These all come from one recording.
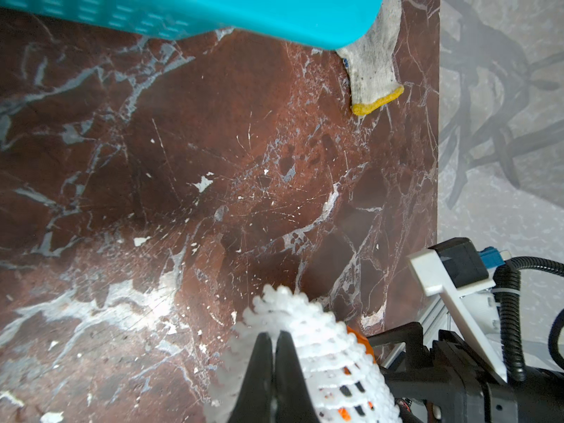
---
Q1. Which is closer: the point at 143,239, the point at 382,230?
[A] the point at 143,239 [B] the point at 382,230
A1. [A] the point at 143,239

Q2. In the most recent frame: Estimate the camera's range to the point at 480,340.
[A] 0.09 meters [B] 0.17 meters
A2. [B] 0.17 meters

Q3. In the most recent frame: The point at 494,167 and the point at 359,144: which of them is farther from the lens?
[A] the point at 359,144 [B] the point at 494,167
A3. [B] the point at 494,167

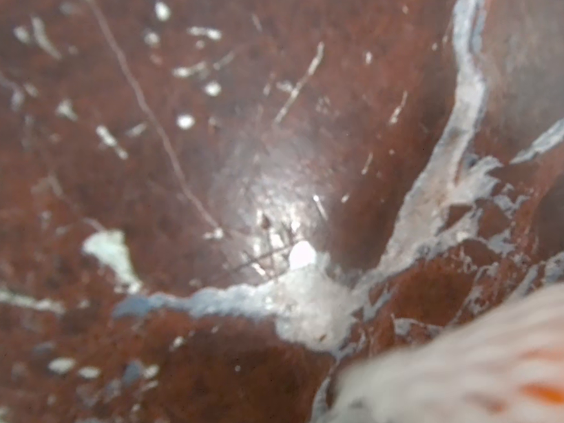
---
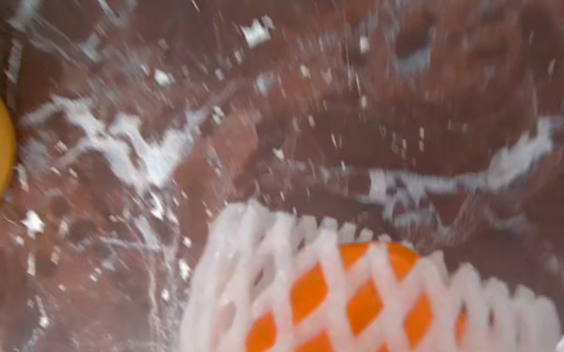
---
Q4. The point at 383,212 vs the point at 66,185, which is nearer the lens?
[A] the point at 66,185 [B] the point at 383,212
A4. [B] the point at 383,212

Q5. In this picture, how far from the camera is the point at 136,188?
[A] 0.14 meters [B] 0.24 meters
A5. [B] 0.24 meters

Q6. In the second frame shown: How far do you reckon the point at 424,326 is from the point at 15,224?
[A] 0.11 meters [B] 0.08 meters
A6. [B] 0.08 meters

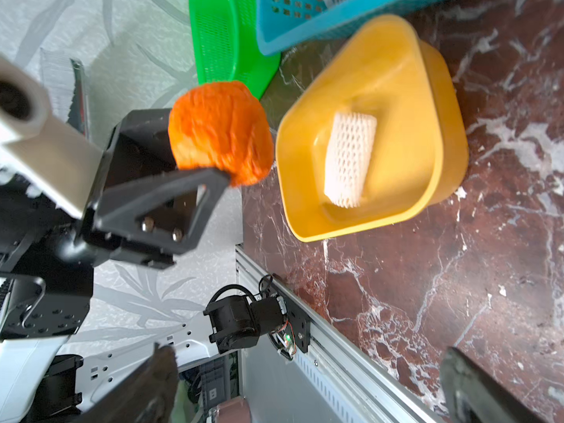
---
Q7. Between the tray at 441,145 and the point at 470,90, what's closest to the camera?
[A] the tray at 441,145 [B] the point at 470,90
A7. [A] the tray at 441,145

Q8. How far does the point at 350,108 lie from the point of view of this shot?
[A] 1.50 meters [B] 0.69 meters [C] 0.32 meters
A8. [C] 0.32 meters

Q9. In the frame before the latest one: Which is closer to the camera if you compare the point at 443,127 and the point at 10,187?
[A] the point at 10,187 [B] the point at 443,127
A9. [B] the point at 443,127

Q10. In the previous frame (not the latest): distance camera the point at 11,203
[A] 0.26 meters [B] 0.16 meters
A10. [A] 0.26 meters

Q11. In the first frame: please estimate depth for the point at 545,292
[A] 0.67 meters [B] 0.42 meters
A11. [B] 0.42 meters

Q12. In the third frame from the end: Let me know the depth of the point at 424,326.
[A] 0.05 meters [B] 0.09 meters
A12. [B] 0.09 meters

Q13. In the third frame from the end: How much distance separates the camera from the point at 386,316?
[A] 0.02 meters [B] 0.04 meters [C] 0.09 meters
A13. [C] 0.09 meters

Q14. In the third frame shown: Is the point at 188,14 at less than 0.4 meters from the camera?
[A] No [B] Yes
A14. [B] Yes

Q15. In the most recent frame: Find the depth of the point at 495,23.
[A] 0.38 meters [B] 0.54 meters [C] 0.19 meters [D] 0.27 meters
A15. [C] 0.19 meters

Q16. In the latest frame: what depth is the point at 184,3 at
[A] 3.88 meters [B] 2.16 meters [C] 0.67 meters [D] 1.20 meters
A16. [C] 0.67 meters

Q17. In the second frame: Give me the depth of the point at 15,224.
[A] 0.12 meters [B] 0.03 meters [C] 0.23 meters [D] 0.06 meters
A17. [D] 0.06 meters

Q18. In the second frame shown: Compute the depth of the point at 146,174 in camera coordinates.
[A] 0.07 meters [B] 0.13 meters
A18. [A] 0.07 meters

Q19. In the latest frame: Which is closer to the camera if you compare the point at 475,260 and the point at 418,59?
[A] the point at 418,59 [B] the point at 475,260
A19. [A] the point at 418,59

